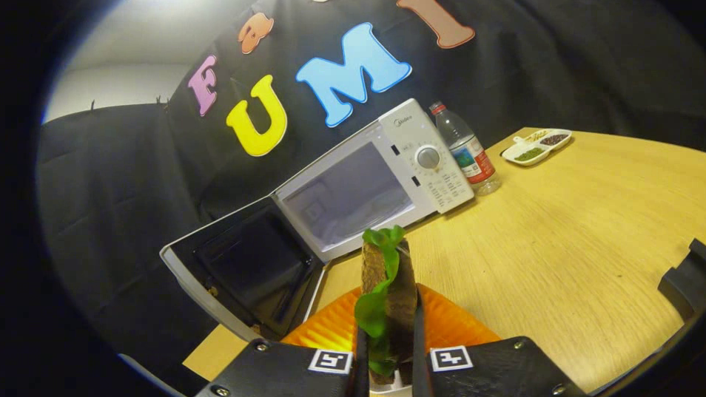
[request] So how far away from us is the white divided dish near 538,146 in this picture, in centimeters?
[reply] Its depth is about 39 centimeters.
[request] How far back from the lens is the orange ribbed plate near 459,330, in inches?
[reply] The orange ribbed plate near 459,330 sits about 3 inches away.
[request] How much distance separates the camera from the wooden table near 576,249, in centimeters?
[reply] It's 15 centimeters away.
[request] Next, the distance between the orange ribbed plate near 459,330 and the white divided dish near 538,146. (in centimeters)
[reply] It's about 50 centimeters.
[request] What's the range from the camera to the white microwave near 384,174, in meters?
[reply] Depth: 0.47 meters.
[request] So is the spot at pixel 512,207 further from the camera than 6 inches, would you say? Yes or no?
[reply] yes
